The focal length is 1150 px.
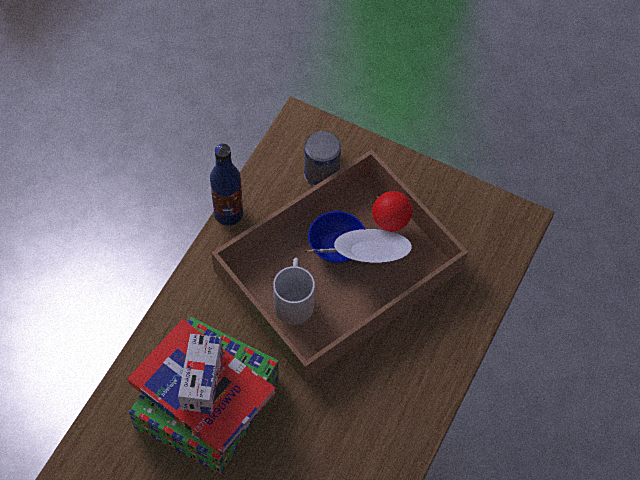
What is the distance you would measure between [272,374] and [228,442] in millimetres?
169

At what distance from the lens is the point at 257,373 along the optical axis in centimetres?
210.0

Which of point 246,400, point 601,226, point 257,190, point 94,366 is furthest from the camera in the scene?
point 601,226

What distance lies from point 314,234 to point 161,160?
3.985ft

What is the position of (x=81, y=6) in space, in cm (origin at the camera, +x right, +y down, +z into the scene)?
(-76.6, -75.0, 369.6)

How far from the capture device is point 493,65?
3.613m

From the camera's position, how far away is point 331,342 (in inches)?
87.37

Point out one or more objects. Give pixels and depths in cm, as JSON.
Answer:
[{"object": "plate", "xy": [372, 245], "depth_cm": 225.7}, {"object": "bowl", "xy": [330, 232], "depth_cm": 233.3}]

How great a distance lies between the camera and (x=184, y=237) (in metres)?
3.287

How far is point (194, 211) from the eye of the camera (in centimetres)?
333.0

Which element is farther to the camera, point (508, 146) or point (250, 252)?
point (508, 146)

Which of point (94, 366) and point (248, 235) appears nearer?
point (248, 235)

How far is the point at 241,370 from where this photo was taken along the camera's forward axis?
6.806 ft

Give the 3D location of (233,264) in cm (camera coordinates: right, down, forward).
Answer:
(-17.3, 4.9, 229.9)

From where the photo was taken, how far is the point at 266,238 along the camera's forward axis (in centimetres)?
232.2

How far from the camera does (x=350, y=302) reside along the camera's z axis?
226.2cm

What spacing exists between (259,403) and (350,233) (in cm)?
42.0

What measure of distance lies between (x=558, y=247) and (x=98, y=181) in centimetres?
134.9
